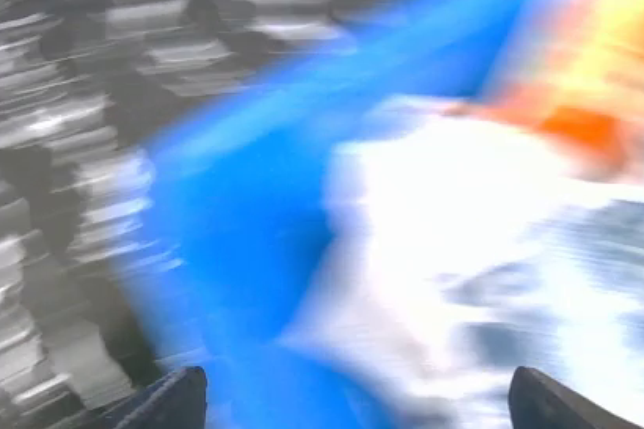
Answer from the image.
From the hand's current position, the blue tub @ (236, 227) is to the left.
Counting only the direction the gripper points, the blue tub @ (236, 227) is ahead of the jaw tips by 13cm.
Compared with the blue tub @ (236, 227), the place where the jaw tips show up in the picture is lower.
